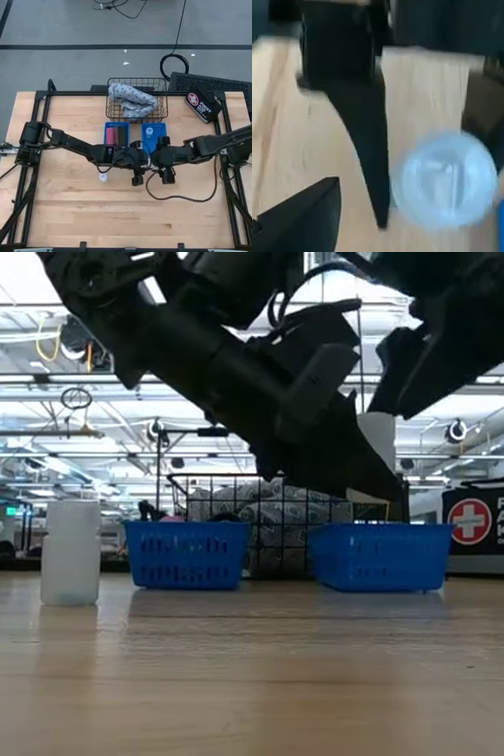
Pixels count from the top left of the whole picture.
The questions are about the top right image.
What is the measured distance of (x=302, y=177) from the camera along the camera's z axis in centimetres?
23.1

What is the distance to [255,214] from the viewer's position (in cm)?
22.1

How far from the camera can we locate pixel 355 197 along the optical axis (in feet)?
0.75

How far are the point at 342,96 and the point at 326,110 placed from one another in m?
0.14

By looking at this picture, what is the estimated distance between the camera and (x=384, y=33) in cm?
11.1

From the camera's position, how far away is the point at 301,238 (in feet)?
0.25

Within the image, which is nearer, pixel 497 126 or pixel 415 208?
pixel 415 208

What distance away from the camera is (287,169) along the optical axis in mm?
231

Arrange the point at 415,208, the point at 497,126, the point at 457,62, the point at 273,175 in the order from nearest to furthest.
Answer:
1. the point at 415,208
2. the point at 497,126
3. the point at 273,175
4. the point at 457,62

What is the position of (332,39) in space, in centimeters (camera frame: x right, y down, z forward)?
(-1.4, -2.7, 10.7)

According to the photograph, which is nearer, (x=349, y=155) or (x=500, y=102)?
(x=500, y=102)

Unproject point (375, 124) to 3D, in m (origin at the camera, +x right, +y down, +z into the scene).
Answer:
(0.000, 0.000, 0.120)

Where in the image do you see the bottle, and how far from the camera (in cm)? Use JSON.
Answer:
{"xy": [443, 181], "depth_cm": 10.5}

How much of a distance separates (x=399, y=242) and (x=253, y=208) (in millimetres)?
95

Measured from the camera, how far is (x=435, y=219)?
0.10 metres

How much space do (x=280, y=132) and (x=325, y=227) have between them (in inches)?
6.25

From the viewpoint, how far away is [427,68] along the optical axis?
0.857 ft

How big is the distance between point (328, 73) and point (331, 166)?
0.431 ft
